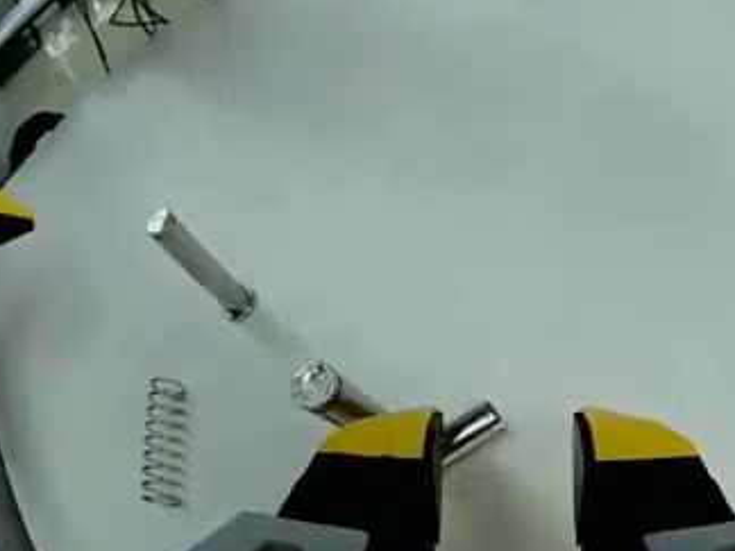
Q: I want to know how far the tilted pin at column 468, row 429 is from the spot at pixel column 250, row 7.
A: 45.8 cm.
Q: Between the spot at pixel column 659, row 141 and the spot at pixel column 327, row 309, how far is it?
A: 15.5 cm.
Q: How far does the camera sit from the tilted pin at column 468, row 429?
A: 13.5 cm.
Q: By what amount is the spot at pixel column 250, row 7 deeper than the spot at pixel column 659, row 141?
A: 26.1 cm.
